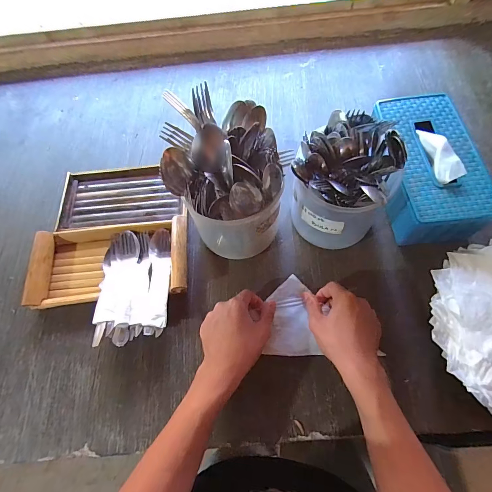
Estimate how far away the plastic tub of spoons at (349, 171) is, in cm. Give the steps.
Opposite edges: (339, 109), (339, 249)
Actual size ≈ 20.5 cm
Size in the image = 249 − 109 = 140 px
Focal length ≈ 310 px
Distance = focal length × actual size / size in the image = 310 × 20.5 / 140 = 45.4 cm
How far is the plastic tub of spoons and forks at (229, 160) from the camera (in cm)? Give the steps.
Opposite edges: (206, 83), (206, 245)
Actual size ≈ 23.5 cm
Size in the image = 245 − 83 = 162 px
Distance = focal length × actual size / size in the image = 310 × 23.5 / 162 = 45.0 cm
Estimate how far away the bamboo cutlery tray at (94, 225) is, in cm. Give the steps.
Opposite edges: (33, 237), (187, 237)
Actual size ≈ 26.0 cm
Size in the image = 187 − 33 = 154 px
Distance = focal length × actual size / size in the image = 310 × 26.0 / 154 = 52.3 cm
